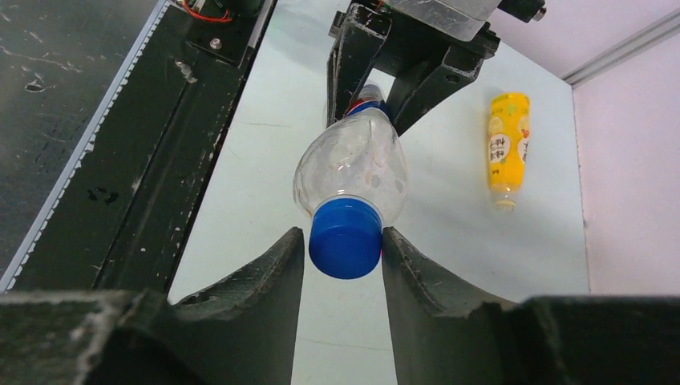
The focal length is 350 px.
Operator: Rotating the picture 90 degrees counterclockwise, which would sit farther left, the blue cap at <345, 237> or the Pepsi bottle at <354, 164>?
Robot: the Pepsi bottle
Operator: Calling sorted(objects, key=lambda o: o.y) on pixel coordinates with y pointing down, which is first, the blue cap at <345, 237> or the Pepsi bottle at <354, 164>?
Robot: the Pepsi bottle
